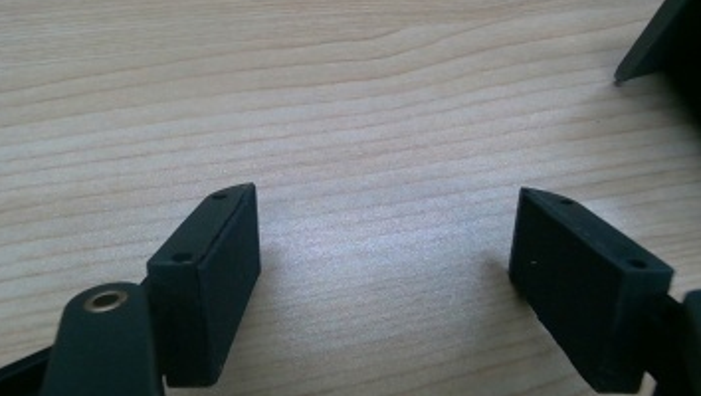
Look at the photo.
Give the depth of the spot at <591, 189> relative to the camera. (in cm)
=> About 12.2 cm.
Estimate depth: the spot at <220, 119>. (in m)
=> About 0.131 m.
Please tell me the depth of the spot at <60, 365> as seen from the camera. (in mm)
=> About 52 mm.
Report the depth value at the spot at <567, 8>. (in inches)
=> About 6.3 in.
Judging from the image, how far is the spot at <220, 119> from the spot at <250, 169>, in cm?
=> About 2.1 cm.
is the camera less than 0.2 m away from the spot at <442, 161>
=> Yes.
